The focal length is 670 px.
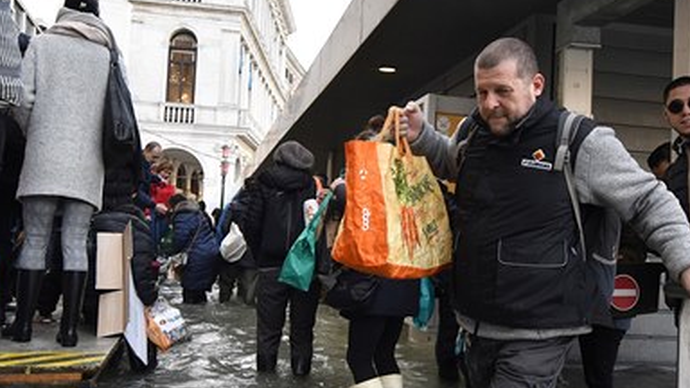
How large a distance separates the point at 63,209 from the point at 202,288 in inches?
234

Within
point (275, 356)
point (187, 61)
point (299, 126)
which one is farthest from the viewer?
point (187, 61)

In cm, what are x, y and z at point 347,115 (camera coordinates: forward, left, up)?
(1333, -6, 153)

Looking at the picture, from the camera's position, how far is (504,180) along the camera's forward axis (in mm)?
2474

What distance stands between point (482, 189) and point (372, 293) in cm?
153

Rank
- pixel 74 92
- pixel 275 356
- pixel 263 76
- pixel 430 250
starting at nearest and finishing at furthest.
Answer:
pixel 430 250 → pixel 74 92 → pixel 275 356 → pixel 263 76

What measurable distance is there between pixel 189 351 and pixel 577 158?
434 cm

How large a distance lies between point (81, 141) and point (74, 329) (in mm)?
1081

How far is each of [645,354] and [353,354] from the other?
3.32 meters

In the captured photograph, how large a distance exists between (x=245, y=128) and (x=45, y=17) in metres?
11.6

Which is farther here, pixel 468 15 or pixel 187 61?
pixel 187 61

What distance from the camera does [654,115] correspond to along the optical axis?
26.6 feet

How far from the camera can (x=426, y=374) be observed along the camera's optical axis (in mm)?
5299

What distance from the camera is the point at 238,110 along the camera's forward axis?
34.8 meters

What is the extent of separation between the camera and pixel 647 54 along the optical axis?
8044 millimetres

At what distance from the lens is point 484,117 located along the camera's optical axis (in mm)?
2565

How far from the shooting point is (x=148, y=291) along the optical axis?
14.8 feet

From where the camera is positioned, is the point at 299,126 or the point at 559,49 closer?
the point at 559,49

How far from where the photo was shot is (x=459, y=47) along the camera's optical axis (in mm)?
8614

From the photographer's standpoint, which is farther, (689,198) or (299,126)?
(299,126)

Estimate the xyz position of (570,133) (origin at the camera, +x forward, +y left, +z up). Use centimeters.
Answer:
(241, -81, 21)

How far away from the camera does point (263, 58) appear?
44247 mm

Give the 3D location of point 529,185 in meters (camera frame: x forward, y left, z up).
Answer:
(2.40, -0.66, 0.03)
